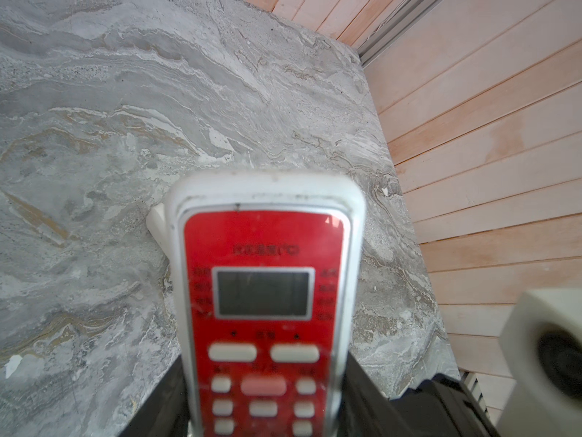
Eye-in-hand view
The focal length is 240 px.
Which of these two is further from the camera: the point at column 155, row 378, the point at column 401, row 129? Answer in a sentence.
Between the point at column 155, row 378 and the point at column 401, row 129, the one lying at greater depth is the point at column 401, row 129.

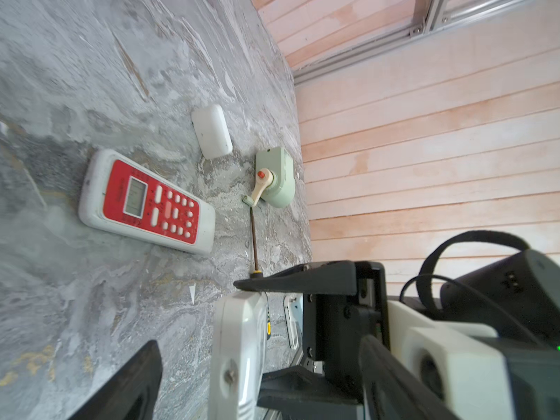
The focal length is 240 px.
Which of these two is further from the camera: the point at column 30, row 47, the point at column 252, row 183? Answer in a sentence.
Between the point at column 30, row 47 and the point at column 252, row 183, the one lying at greater depth is the point at column 252, row 183.

